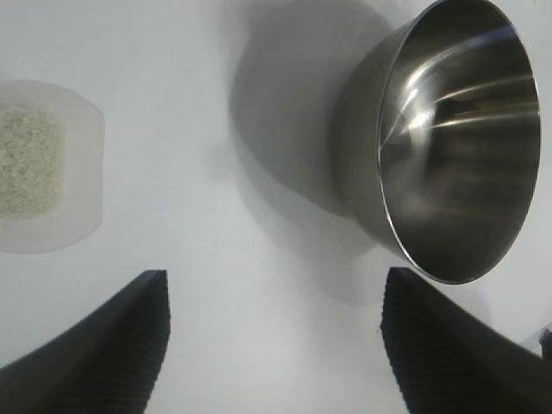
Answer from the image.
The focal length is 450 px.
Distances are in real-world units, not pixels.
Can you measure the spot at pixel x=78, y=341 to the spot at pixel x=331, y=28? 35.4 cm
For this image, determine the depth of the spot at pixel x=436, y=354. 9.0 cm
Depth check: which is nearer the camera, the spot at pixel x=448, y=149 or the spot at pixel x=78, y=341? the spot at pixel x=78, y=341
